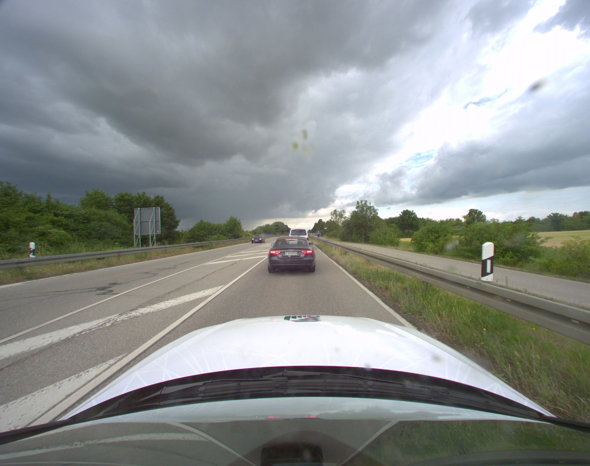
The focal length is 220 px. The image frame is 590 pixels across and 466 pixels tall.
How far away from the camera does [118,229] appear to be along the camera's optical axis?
24.4 m

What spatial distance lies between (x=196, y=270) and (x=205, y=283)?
2884 mm

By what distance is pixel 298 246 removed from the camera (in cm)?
782

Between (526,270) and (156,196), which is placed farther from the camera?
(156,196)

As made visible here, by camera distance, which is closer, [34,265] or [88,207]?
[34,265]

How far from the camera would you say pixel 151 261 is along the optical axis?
1307cm

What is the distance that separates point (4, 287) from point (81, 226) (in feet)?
58.4

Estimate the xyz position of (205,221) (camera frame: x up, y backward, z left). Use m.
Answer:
(1.90, -44.04, 18.72)

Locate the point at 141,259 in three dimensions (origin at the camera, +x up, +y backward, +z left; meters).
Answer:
(-1.64, -12.96, 9.24)

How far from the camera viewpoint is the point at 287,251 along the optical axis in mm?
7768

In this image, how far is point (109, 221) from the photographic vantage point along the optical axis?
2416cm

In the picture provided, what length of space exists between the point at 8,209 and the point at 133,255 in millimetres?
13064

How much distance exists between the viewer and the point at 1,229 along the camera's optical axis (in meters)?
14.9

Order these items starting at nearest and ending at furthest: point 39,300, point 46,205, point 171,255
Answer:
1. point 39,300
2. point 171,255
3. point 46,205

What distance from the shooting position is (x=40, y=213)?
18523 mm

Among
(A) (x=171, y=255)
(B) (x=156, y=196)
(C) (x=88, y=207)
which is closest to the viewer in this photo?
(A) (x=171, y=255)

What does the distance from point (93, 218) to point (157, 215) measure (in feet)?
36.1

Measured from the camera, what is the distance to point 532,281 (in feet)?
21.6

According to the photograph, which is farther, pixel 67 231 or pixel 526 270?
pixel 67 231

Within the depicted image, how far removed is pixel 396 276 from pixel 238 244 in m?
28.6

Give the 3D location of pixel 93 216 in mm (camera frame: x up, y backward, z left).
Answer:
(1519, -22830, 21230)

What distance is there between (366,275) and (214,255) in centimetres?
1249

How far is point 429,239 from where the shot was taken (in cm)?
1622
